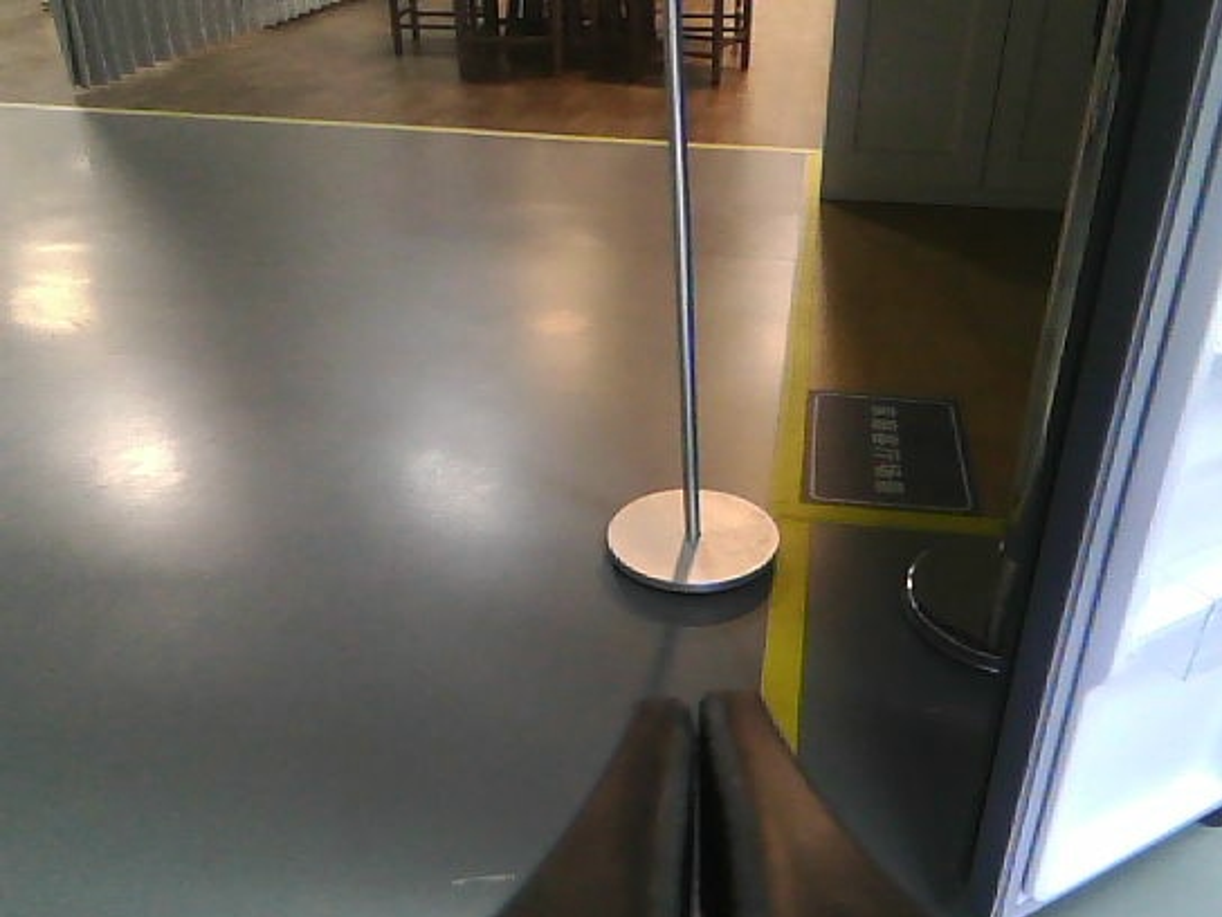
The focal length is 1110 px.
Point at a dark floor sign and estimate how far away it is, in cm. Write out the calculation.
Location: (881, 450)
Endpoints: (810, 445), (965, 457)
Apparent size = √((965 − 810)² + (457 − 445)²) = 155 px
Physical size ≈ 28.1 cm
Depth = focal length × physical size / apparent size = 1110 × 28.1 / 155 = 201.2 cm
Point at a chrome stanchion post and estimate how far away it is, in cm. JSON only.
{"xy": [690, 538], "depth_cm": 172.8}
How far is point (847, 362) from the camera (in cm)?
239.0
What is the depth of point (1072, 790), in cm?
104.5
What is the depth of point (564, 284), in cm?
275.8
